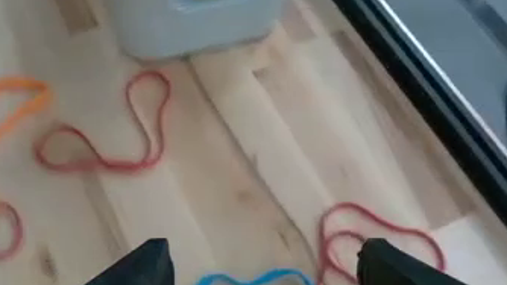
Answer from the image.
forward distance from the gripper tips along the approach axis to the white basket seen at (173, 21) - 0.250m.
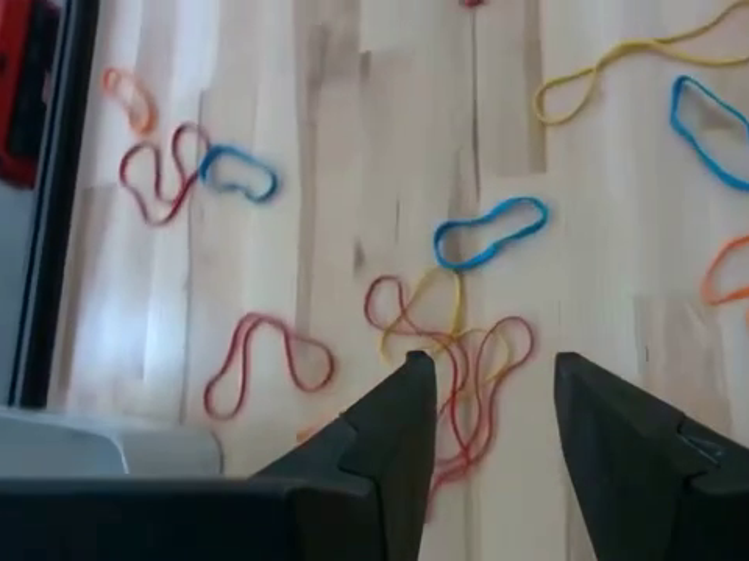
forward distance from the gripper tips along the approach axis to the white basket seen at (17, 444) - 0.169m.
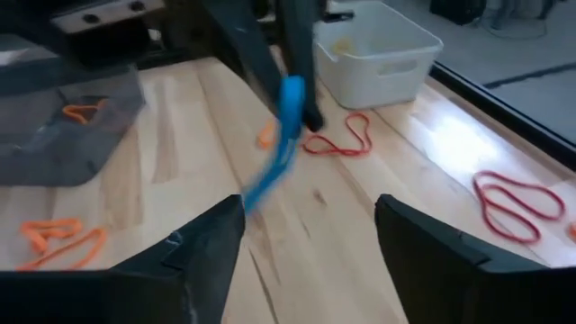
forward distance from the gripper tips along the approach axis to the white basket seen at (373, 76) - 0.288m.
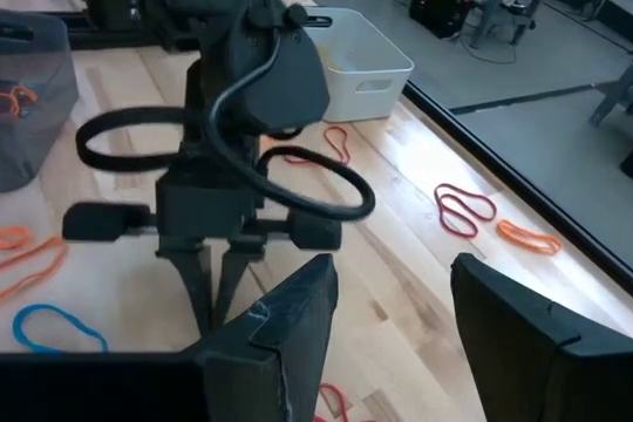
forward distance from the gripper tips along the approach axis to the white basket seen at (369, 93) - 0.439m.
